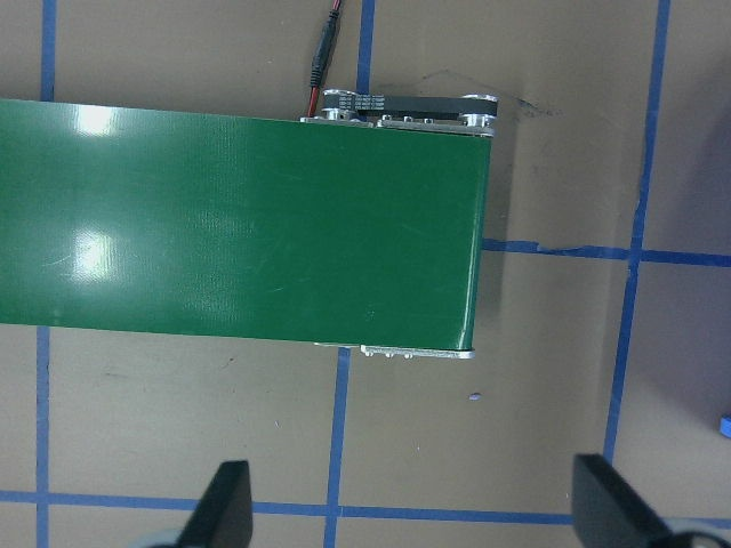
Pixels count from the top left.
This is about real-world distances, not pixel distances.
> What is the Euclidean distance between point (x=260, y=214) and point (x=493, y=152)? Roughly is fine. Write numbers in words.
Twenty centimetres.
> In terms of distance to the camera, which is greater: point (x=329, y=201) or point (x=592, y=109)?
Point (x=592, y=109).
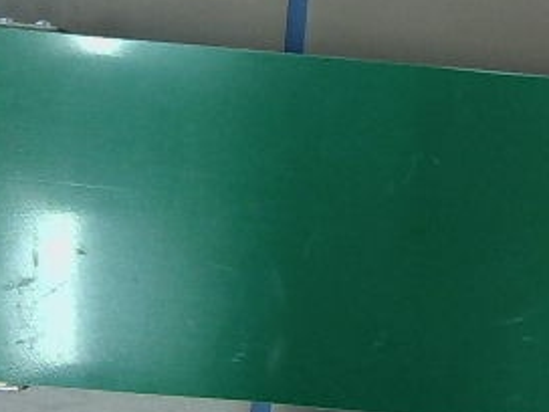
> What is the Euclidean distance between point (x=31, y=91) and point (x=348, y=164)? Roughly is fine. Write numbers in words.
Fourteen centimetres.
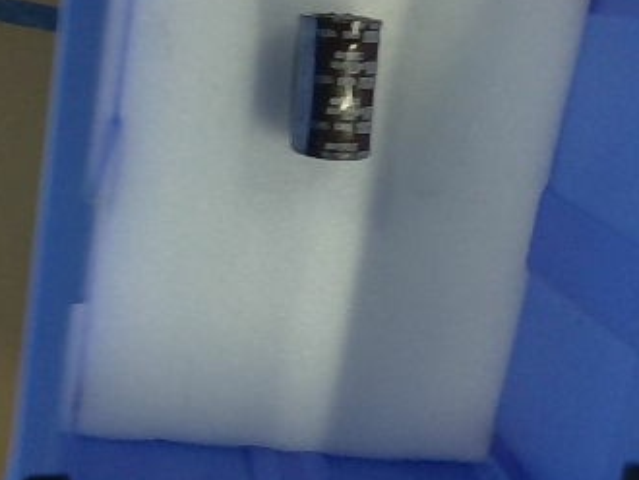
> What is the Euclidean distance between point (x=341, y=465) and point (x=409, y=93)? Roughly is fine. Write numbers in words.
Sixteen centimetres.
